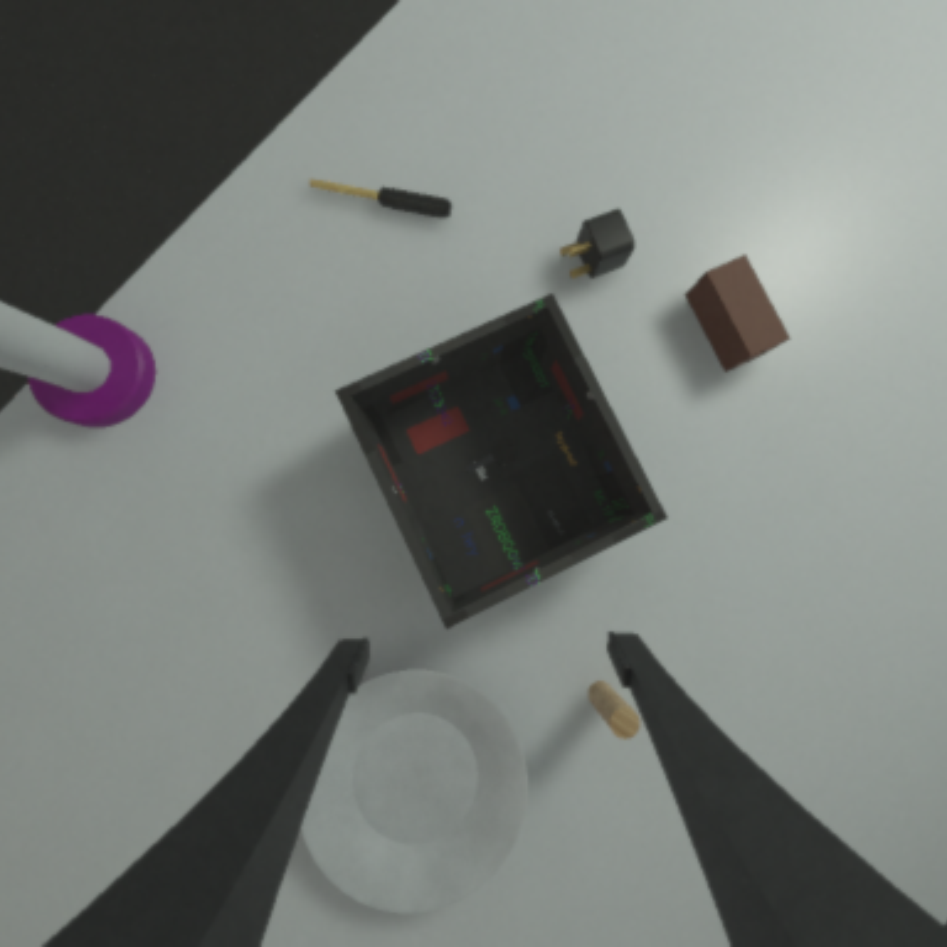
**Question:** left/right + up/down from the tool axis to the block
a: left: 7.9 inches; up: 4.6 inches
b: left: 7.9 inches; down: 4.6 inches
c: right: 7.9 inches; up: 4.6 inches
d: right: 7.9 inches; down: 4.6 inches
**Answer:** c

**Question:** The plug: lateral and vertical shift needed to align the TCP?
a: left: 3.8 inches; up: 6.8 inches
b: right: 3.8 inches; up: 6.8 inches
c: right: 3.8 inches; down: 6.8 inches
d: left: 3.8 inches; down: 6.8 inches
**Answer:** b

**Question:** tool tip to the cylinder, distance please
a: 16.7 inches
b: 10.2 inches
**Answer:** b

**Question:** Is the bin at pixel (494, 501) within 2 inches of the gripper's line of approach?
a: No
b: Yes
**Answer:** b

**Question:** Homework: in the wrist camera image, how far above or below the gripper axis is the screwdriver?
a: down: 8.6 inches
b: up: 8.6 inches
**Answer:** b

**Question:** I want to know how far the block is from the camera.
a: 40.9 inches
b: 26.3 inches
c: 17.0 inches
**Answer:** c

